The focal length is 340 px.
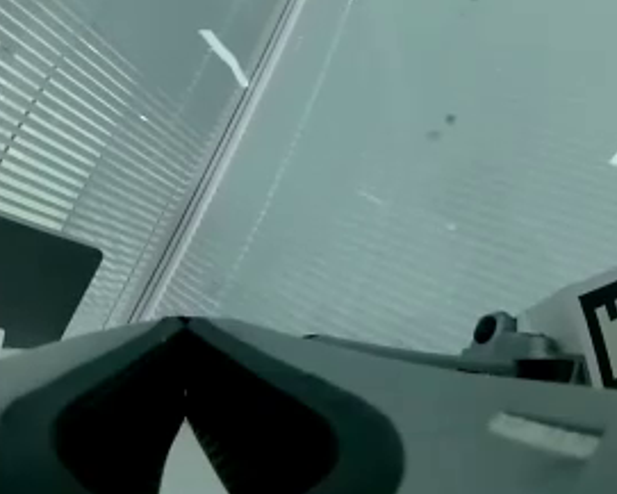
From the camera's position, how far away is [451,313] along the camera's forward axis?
653 millimetres

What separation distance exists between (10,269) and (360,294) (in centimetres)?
62.0

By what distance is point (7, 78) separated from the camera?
31.5cm

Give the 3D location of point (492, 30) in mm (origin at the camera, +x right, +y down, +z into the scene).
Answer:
(452, -445, 693)

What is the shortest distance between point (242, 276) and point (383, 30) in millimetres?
676

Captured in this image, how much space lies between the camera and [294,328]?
2.368 feet

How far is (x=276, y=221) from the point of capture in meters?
0.765

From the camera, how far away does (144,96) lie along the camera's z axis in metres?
0.552

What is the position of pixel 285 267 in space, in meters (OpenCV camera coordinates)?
(-0.046, 0.043, 0.746)

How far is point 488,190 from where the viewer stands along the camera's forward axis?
26.12 inches

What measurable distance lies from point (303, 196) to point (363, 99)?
26.0 cm

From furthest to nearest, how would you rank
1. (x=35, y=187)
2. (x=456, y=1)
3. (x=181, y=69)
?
(x=456, y=1) > (x=181, y=69) > (x=35, y=187)

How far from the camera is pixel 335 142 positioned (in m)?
0.758

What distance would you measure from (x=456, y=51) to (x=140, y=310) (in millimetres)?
946

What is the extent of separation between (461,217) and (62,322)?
76.9 centimetres

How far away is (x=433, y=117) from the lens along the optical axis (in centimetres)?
70.9

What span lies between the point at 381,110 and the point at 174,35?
0.473 metres

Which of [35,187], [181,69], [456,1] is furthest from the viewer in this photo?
[456,1]

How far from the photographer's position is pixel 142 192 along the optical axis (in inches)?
25.78

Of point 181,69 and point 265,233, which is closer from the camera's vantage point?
point 181,69

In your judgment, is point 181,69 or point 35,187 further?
point 181,69

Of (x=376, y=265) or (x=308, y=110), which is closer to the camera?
(x=376, y=265)

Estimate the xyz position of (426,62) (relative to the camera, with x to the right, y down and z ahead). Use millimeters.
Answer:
(289, -390, 727)
